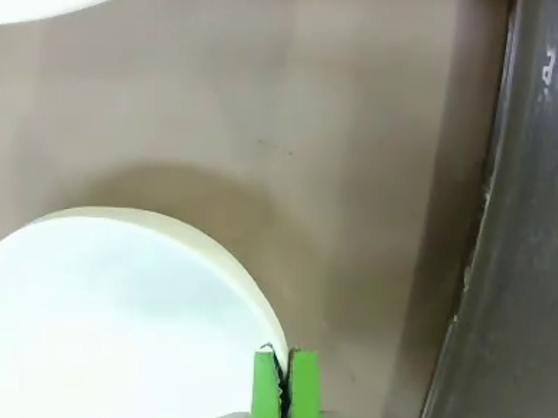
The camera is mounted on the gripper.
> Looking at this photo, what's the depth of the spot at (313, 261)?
around 0.181 metres
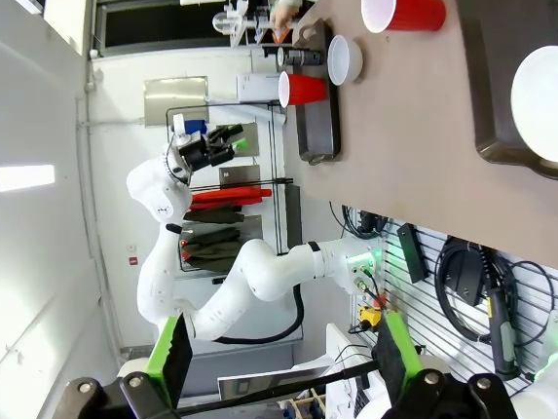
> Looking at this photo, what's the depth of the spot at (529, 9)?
around 0.292 metres
